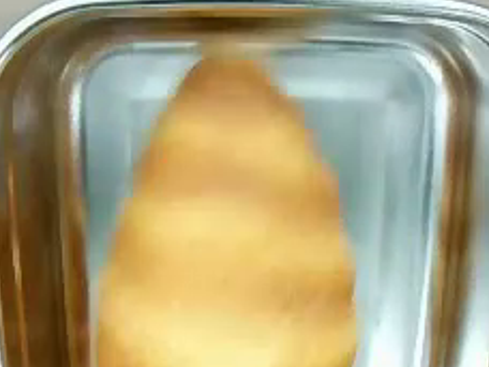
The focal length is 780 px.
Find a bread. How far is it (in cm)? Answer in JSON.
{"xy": [224, 290], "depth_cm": 17.0}
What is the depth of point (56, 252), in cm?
20.8
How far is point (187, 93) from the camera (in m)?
0.179
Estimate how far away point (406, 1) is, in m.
0.147
